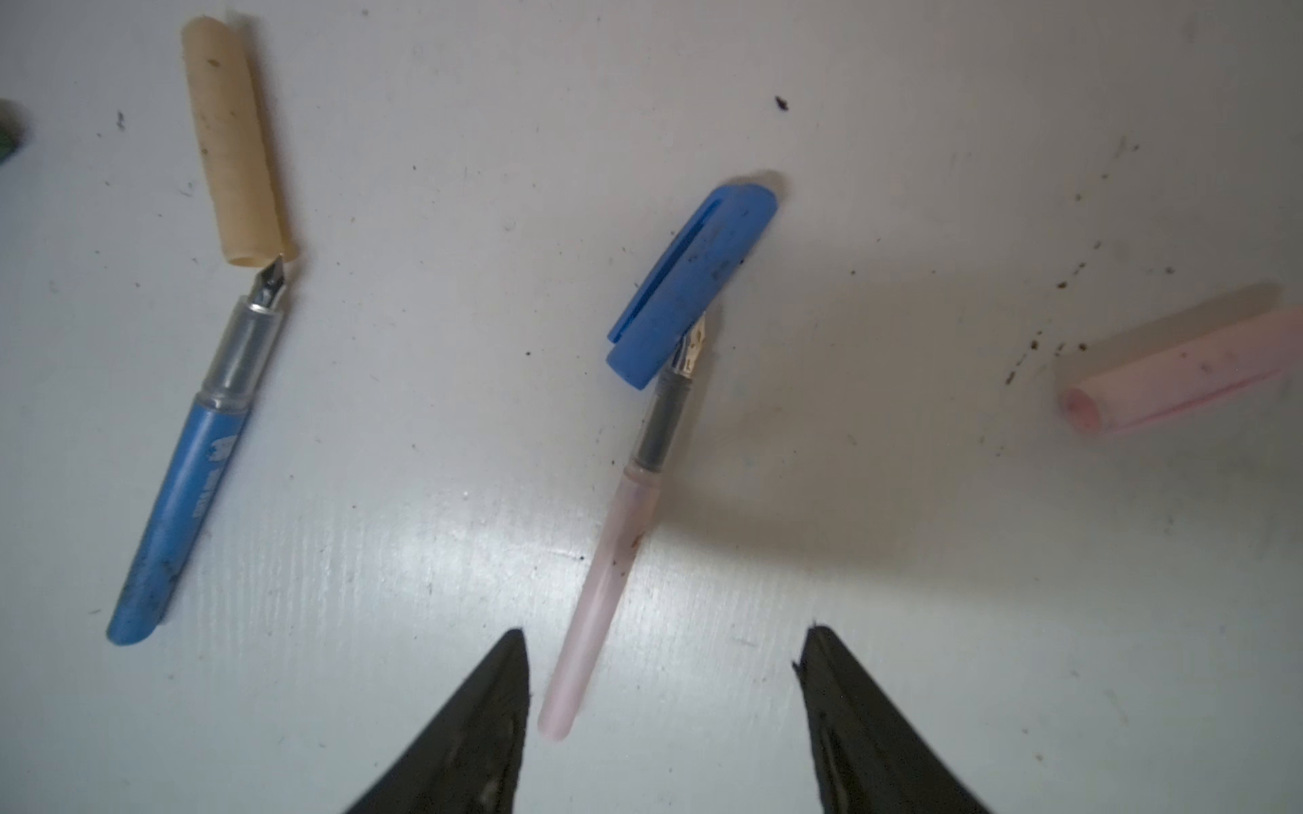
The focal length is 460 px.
length estimate for the blue cap: 5.8 cm
the blue cap physical width: 1.8 cm
the blue cap located at x=716, y=239 / the pale pink pen located at x=631, y=510 distance: 7.4 cm
the blue pen located at x=219, y=411 distance to camera: 12.7 cm
